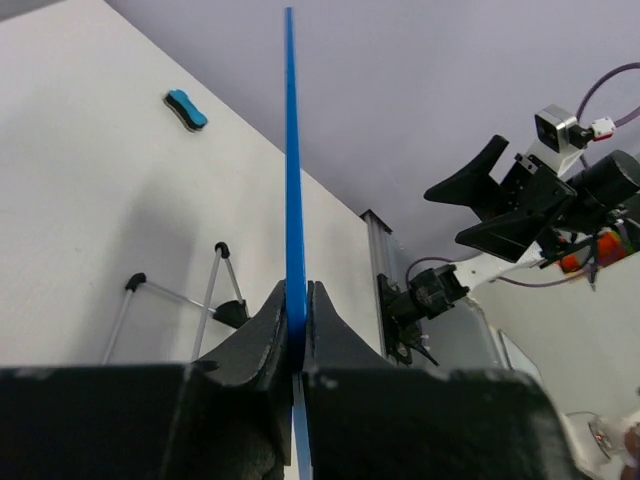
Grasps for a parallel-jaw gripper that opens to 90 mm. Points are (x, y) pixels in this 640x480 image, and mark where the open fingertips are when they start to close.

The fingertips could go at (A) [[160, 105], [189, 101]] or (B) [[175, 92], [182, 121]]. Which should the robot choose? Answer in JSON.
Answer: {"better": "A", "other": "slips"}

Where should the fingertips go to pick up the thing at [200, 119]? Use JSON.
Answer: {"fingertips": [[162, 92], [201, 134]]}

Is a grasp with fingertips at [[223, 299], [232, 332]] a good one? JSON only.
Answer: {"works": true}

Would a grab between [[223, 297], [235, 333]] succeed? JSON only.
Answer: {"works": true}

